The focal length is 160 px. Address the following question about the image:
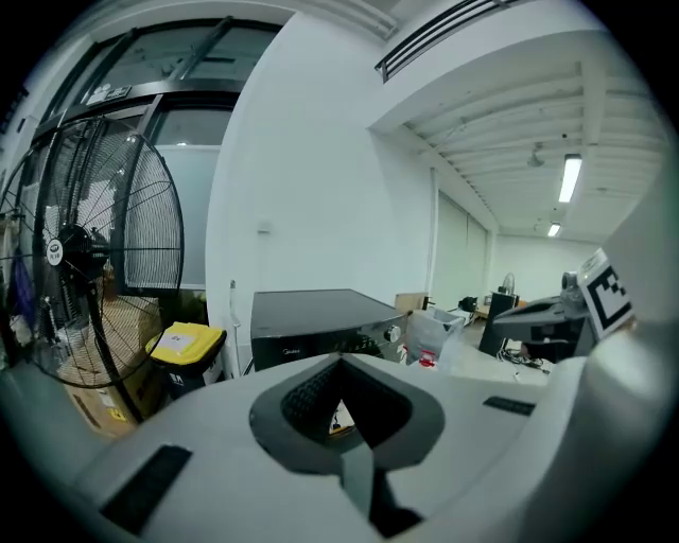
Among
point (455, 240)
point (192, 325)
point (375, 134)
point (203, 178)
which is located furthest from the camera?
point (455, 240)

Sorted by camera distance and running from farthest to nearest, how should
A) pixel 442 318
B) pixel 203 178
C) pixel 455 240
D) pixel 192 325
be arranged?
pixel 455 240 → pixel 442 318 → pixel 203 178 → pixel 192 325

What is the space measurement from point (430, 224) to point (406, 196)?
0.559 m

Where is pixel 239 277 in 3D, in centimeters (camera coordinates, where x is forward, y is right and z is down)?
(97.6, -65.6, 1.6)

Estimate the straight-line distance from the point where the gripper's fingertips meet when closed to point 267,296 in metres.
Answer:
0.735

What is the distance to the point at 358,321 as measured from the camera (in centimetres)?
53.5

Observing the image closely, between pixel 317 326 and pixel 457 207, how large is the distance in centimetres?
352.0

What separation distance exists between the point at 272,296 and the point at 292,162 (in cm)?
96.7

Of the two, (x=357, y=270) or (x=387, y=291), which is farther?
(x=387, y=291)

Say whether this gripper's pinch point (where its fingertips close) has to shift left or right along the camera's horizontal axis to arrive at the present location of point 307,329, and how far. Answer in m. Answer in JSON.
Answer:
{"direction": "left", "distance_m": 0.098}

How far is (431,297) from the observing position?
6.646 ft

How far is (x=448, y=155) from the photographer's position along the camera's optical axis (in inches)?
66.37

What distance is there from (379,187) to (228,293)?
1549 millimetres

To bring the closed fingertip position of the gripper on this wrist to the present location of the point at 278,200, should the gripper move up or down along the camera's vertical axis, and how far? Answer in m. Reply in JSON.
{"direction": "up", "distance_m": 0.569}

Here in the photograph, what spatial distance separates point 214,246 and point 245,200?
35.8 cm

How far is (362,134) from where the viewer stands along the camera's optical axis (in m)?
1.234

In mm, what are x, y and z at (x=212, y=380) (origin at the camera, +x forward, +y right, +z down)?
(718, -754, 638)

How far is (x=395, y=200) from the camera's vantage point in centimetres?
152.1

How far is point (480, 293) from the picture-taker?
4.000 meters

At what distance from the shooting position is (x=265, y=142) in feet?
2.947

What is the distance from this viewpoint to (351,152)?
1.215 m

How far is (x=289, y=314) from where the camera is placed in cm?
55.4

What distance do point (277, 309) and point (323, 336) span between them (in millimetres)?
248

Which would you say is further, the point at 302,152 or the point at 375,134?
the point at 375,134

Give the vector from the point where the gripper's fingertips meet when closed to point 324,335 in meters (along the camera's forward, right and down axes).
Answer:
(0.338, -0.047, 0.123)

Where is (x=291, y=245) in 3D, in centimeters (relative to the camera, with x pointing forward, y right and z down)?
(111.3, -33.2, -21.0)

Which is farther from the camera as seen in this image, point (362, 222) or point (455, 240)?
point (455, 240)
